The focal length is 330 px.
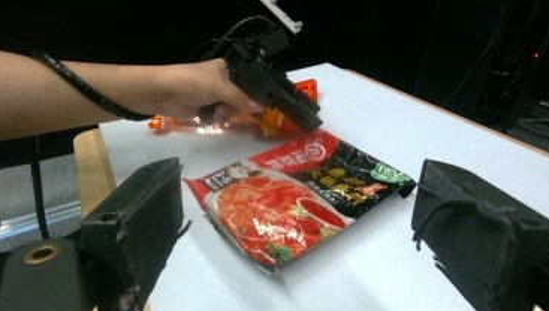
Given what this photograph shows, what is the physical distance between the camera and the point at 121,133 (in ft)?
1.646

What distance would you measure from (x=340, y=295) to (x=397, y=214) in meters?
0.121

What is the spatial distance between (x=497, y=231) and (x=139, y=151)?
45.6 centimetres

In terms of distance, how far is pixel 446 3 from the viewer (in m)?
1.320

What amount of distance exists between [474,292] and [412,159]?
1.248 feet

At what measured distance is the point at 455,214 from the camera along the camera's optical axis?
0.269 ft

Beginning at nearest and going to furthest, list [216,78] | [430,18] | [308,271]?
[308,271]
[216,78]
[430,18]

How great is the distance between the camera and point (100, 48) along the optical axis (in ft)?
3.612

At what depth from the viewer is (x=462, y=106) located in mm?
1587

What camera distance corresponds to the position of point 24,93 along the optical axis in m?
0.303

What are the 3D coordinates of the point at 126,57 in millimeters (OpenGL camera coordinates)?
(-530, 350, -1152)

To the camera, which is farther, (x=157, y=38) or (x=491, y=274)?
(x=157, y=38)

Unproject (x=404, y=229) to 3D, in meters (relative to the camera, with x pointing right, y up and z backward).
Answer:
(0.131, -0.075, -0.329)

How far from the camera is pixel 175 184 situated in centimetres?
8.8

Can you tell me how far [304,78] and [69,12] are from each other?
83.5 centimetres

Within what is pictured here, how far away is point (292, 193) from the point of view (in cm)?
32.9

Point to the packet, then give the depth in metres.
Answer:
[286,205], 0.313 metres

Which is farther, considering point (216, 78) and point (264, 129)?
point (264, 129)
